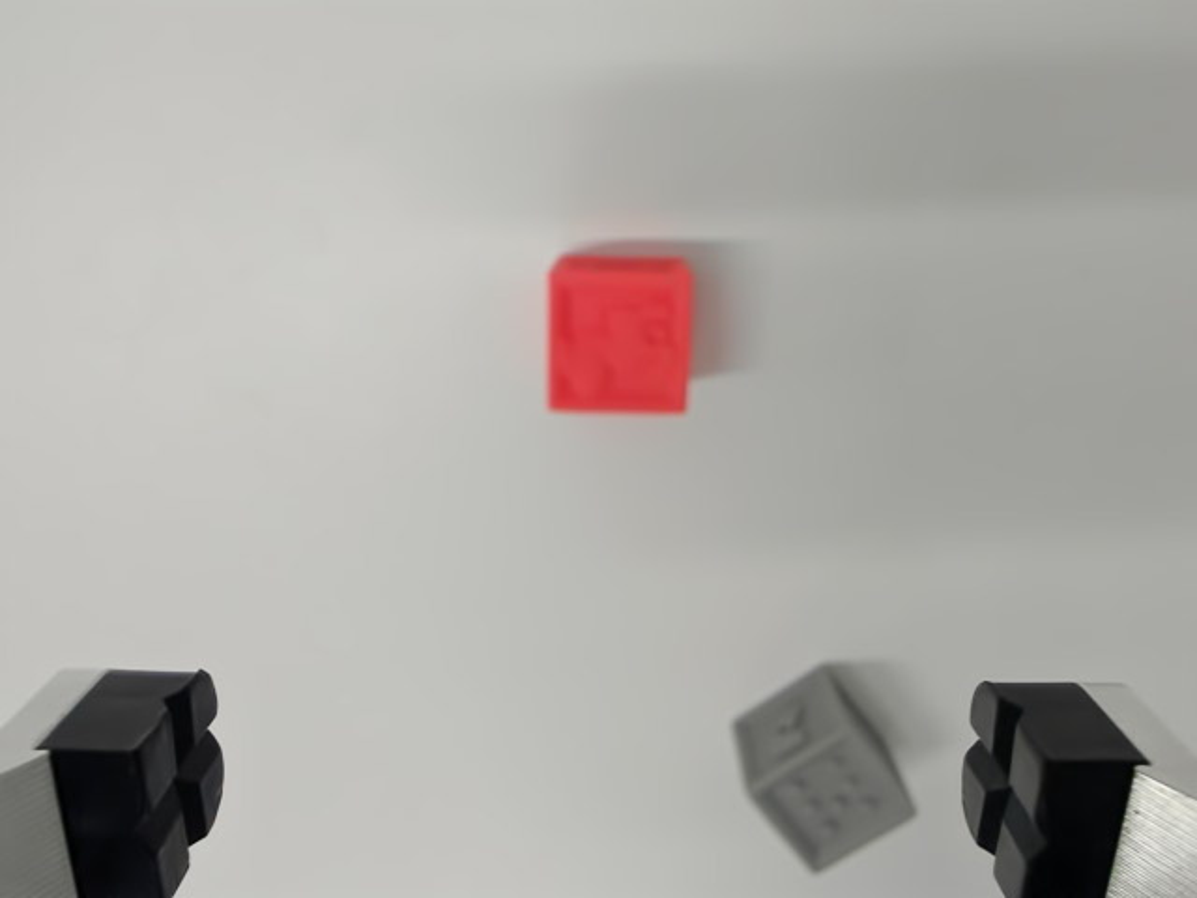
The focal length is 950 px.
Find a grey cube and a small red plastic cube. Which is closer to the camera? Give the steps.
Grey cube: pixel (820, 775), depth ≈ 41.0 cm
Small red plastic cube: pixel (618, 309), depth ≈ 35.5 cm
Comparison: 35.5 < 41.0
Answer: small red plastic cube
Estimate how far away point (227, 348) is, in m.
0.41
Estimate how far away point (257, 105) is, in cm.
38.5
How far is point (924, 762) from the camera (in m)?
0.46
